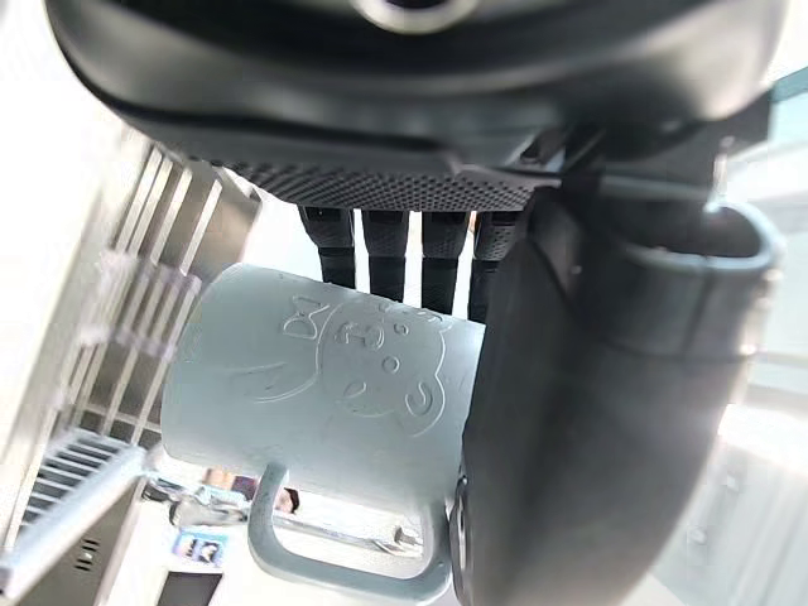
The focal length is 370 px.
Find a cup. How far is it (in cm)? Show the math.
Pixel: (330, 392)
Edge pixels: (289, 578), (345, 288)
Apparent size = sqrt((345 - 289)^2 + (578 - 288)^2) = 295 px
Actual size ≈ 8.2 cm
Distance from the camera = focal length * actual size / apparent size = 370 * 8.2 / 295 = 10.3 cm
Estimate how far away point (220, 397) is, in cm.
10.4
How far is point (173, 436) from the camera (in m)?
0.107
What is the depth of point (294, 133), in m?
0.053
